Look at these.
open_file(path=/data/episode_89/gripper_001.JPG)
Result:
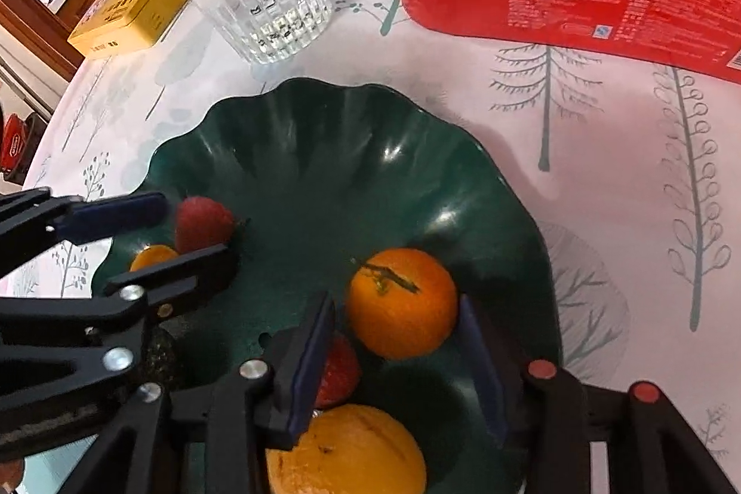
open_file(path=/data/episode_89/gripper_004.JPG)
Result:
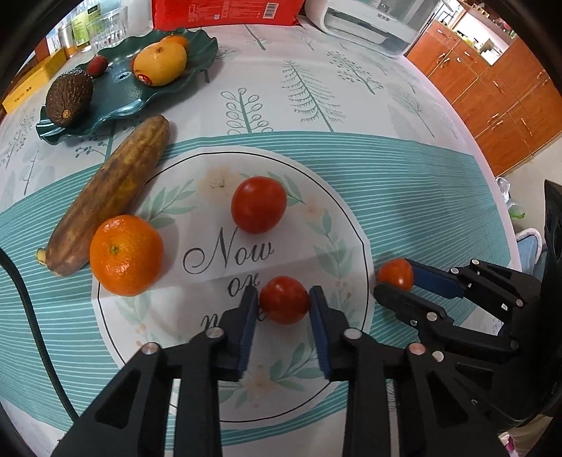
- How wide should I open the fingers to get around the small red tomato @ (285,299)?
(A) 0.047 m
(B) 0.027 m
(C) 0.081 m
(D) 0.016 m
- B
